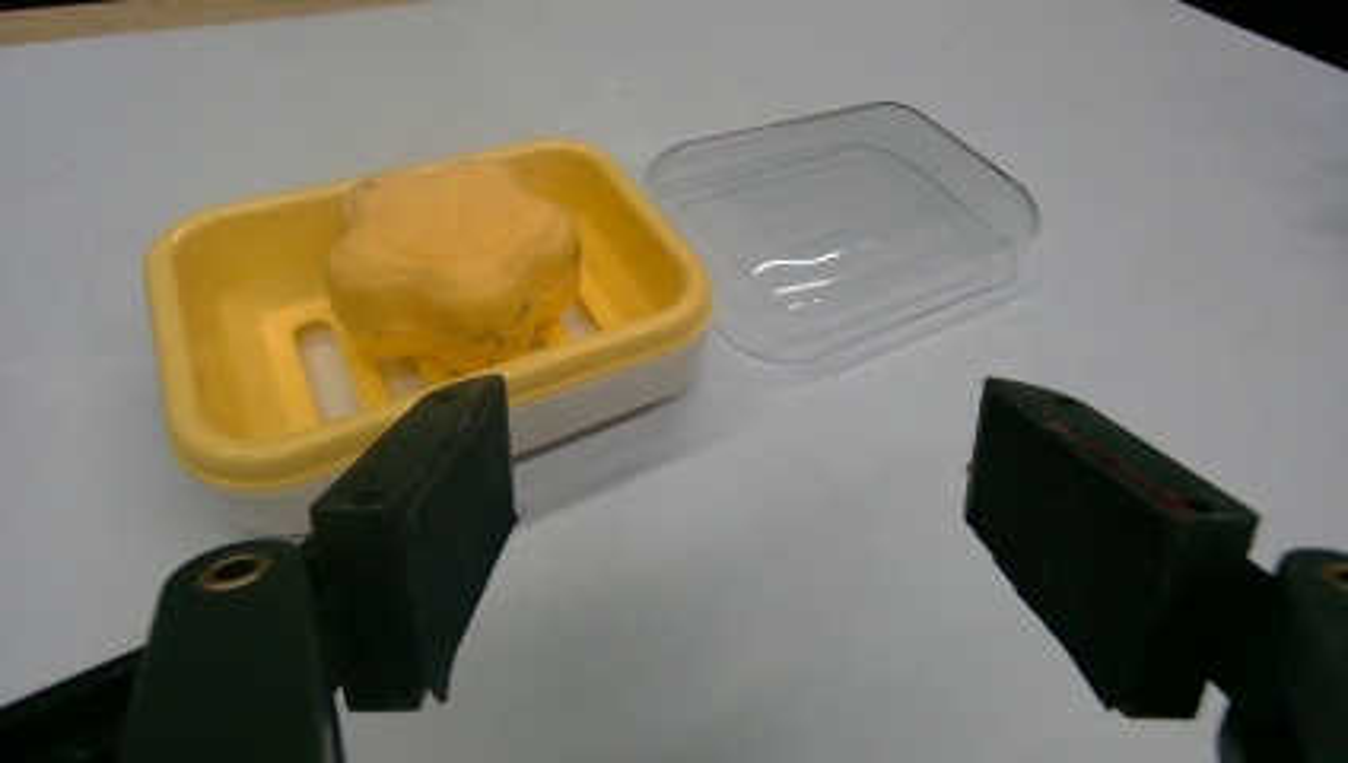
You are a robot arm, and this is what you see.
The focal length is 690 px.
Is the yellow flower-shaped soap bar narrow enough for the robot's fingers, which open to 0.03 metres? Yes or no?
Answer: no
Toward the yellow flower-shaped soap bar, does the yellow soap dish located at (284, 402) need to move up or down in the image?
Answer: up
